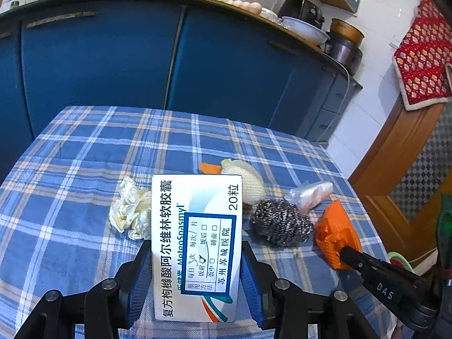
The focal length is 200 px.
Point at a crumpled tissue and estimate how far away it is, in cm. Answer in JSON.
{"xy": [131, 211], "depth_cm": 15.3}
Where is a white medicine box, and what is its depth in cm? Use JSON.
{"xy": [198, 246], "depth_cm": 10.4}
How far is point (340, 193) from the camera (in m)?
0.287
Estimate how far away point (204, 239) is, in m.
0.104
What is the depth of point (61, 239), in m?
0.149
